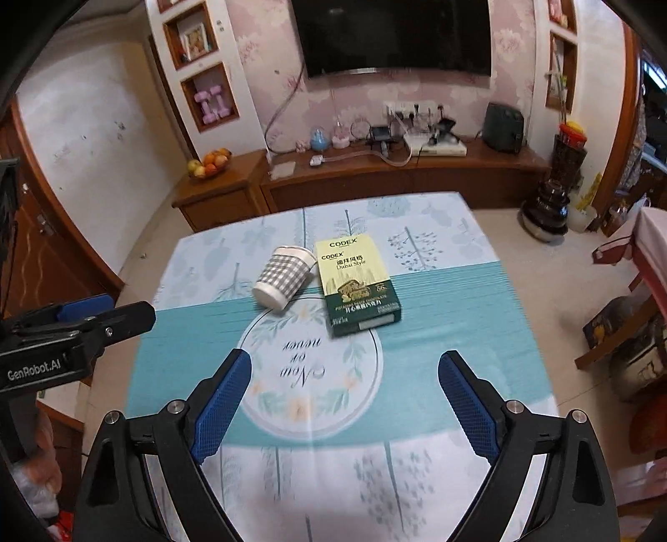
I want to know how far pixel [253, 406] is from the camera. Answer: 29.5 centimetres
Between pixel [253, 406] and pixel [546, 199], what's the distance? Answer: 170.5 centimetres
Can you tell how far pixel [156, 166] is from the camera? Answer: 195.0 centimetres
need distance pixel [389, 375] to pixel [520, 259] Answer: 131.9 centimetres
